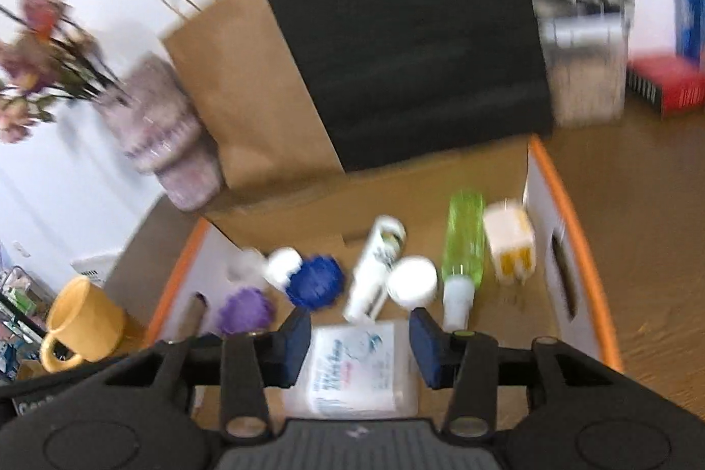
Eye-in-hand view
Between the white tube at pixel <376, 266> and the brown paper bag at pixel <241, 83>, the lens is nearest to the white tube.
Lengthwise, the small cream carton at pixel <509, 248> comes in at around 6.2 centimetres.
